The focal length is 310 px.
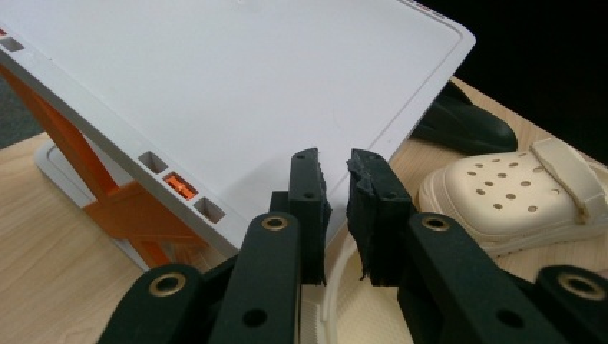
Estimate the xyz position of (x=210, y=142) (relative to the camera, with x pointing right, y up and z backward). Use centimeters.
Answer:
(-3.1, 1.0, -10.3)

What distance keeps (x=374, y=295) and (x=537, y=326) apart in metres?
0.240

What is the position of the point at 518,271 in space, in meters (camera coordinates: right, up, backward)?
(0.222, -0.103, -0.316)

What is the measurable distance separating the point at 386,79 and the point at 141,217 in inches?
5.54

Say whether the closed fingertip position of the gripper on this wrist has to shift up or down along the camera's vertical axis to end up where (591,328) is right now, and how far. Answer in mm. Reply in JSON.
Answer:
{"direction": "down", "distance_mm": 18}

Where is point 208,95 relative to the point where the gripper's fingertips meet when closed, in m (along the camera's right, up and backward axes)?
(-0.048, 0.037, -0.010)

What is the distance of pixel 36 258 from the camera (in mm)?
232

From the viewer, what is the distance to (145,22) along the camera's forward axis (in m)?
0.149

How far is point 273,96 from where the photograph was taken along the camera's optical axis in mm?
135

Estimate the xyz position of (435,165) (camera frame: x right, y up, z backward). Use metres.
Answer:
(0.166, 0.007, -0.388)

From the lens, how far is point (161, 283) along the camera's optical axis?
5.8 centimetres

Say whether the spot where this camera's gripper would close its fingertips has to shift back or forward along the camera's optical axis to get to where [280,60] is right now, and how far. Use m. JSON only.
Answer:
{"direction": "forward", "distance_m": 0.046}

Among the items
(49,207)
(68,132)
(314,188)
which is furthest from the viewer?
(49,207)

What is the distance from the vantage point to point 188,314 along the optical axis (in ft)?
0.174

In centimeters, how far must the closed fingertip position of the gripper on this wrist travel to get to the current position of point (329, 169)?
0.9

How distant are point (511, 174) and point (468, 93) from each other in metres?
0.259

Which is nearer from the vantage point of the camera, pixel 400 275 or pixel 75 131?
pixel 400 275

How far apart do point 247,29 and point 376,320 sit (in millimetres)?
238

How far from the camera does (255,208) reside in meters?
0.092

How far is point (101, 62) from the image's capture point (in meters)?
0.118

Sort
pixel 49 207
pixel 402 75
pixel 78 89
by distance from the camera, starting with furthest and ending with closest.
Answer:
pixel 49 207, pixel 402 75, pixel 78 89

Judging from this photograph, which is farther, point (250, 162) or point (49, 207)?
point (49, 207)

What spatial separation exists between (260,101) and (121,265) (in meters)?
0.196

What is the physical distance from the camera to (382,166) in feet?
0.302

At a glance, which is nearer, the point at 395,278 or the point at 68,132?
the point at 395,278

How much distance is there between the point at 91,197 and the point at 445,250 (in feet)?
0.938

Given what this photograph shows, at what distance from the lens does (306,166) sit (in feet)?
0.297
